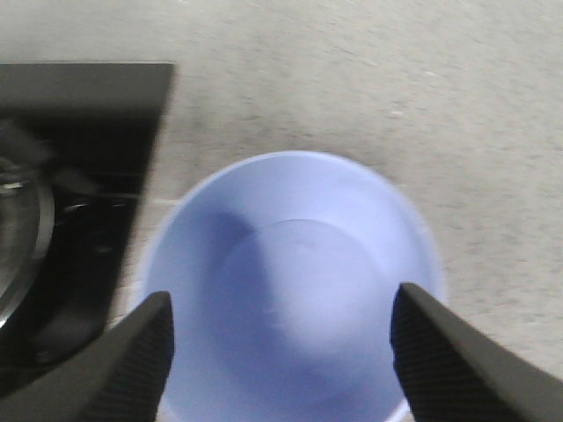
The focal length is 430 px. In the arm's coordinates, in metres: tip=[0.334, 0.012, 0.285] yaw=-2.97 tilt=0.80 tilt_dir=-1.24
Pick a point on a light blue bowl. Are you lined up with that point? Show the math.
Light blue bowl: pixel (282, 258)
Going straight down, the gripper lands at: (328, 360)
Offset right in the image ≈ -0.026 m
Offset up in the image ≈ 0.062 m
Image right, in the arm's axes = (cos(yaw), sin(yaw)) = (cos(-2.97), sin(-2.97)) = (-0.985, -0.171)
Image up, in the arm's axes = (-sin(yaw), cos(yaw)) = (0.171, -0.985)
Move = offset right * image right + offset up * image up = -0.026 * (-0.985, -0.171) + 0.062 * (0.171, -0.985) = (0.036, -0.057) m
Goal = tip + move = (0.334, 0.012) + (0.036, -0.057) = (0.370, -0.045) m
Distance to move = sqrt(0.036^2 + (-0.057)^2) = 0.067 m
Lined up (within 0.02 m)? 0.067 >= 0.02, so no
